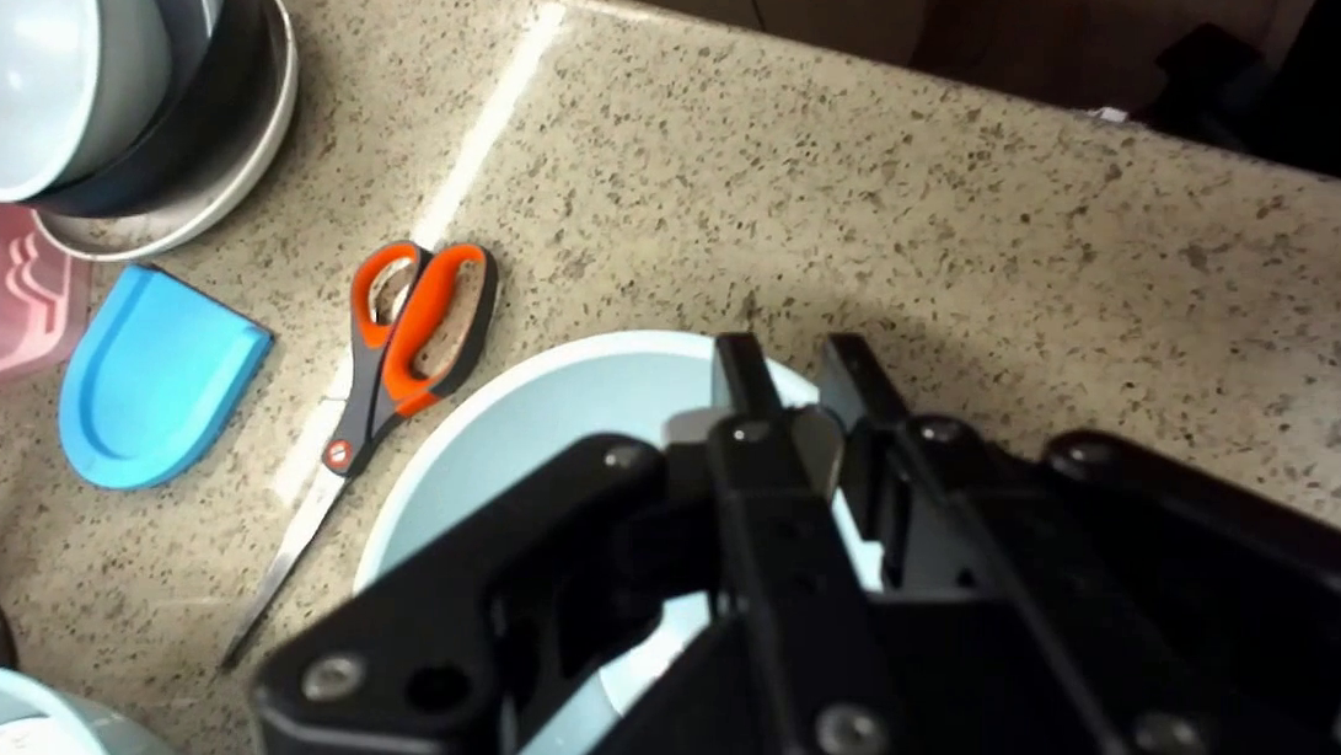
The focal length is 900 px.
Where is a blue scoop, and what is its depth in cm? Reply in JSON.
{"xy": [169, 353], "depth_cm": 45.7}
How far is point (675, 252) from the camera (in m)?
0.384
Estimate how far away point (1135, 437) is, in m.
0.302
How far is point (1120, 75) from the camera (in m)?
1.215
